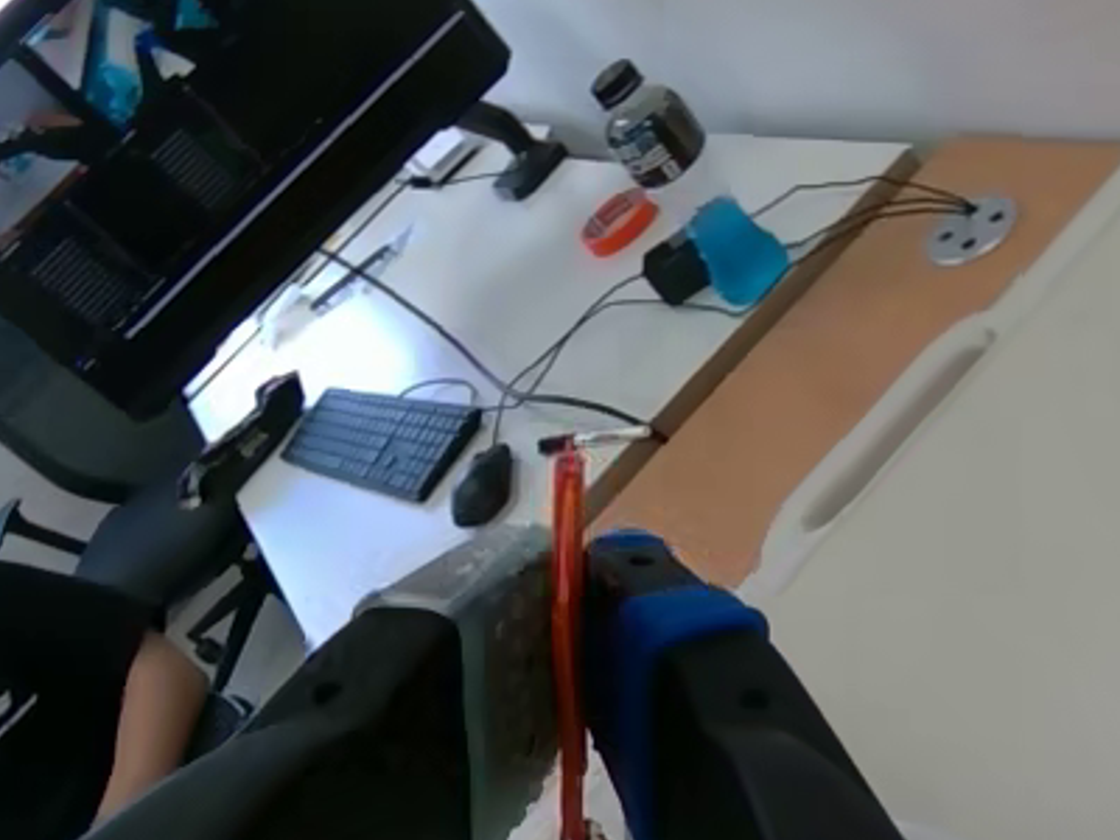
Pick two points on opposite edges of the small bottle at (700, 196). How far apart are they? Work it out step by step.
True size: about 22.3 cm
Edge pixels: (608, 71), (769, 289)
Size in the image = sqrt((769 - 608)^2 + (289 - 71)^2) = 271 px
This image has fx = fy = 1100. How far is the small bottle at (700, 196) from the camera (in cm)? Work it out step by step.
Depth = focal length * true size / size in the image = 1100 * 22.3 / 271 = 90.5 cm
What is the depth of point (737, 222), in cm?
94.0
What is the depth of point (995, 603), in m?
0.343
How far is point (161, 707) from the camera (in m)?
1.239
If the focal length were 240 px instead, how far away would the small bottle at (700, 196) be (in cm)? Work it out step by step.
Depth = focal length * true size / size in the image = 240 * 22.3 / 271 = 19.7 cm
